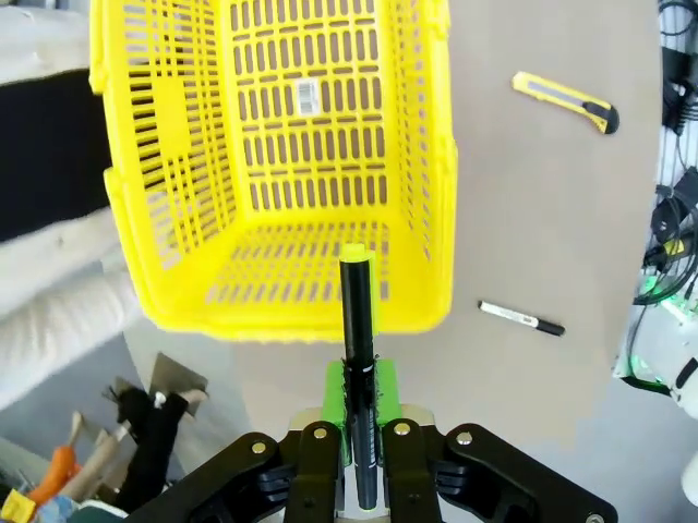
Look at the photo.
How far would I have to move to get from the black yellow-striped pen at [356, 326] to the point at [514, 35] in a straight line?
About 15.6 inches, straight-line.
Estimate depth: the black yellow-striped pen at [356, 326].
It's 5.2 inches away.
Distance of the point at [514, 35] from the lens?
14.0 inches or so.
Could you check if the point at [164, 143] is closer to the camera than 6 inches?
No
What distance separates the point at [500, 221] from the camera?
About 17.4 inches.
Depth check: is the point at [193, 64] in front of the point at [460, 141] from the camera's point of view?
Yes
